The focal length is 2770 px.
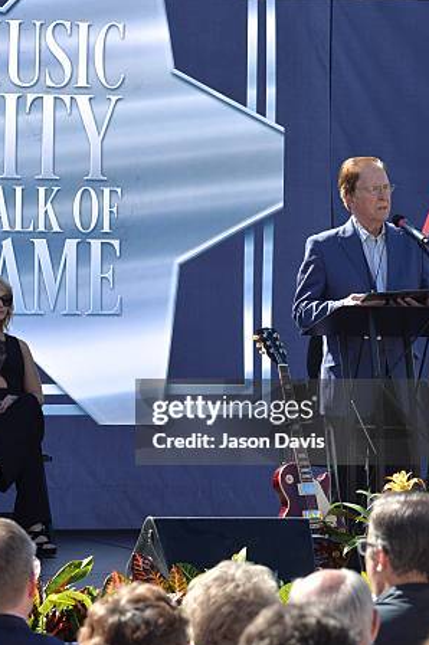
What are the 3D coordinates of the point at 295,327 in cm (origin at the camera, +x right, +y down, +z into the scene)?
(37, 2, 1257)

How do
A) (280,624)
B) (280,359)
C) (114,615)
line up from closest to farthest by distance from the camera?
(280,624) < (114,615) < (280,359)

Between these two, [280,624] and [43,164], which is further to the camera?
[43,164]

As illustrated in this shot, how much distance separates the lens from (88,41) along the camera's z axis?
492 inches

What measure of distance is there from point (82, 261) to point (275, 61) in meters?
1.33

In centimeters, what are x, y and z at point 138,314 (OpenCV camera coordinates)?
(-34, -4, 1245)

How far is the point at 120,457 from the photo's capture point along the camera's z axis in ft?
41.0

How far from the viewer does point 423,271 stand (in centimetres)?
985

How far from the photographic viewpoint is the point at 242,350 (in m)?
12.5

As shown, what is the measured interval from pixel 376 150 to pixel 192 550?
5.26 meters

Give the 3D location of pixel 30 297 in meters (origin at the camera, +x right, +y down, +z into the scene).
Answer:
(-0.82, -0.11, 12.34)

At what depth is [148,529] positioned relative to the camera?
25.4 ft

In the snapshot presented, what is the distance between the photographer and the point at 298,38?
1272cm

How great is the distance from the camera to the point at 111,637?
3.90 metres

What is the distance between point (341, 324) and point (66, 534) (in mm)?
3611

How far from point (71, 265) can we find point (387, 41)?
5.93 ft

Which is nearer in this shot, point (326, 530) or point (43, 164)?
point (326, 530)

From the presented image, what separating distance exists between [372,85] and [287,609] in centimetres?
971

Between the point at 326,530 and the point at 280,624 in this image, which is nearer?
the point at 280,624

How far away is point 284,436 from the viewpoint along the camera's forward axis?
12.3m

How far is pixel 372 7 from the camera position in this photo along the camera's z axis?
12.7 meters

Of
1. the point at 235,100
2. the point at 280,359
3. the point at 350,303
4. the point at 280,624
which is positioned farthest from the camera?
the point at 235,100

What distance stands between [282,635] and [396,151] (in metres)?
9.77
